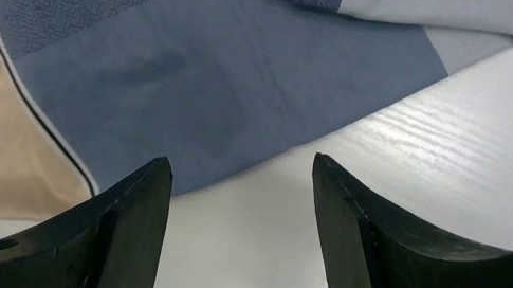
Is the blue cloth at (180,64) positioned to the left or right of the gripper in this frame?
Left
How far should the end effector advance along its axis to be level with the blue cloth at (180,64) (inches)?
3.4 inches
